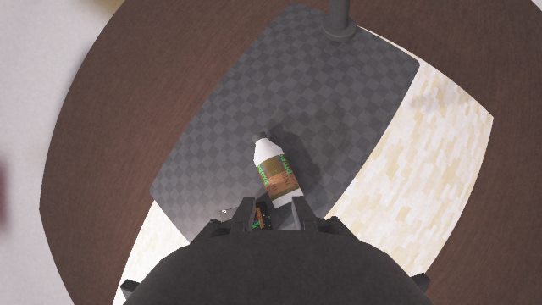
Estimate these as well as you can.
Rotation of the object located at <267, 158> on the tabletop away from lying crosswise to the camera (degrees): 65
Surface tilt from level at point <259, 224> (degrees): 90
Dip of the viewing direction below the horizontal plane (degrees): 72
